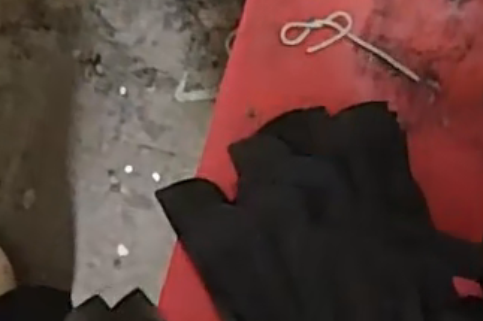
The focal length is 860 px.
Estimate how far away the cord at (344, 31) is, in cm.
48.9
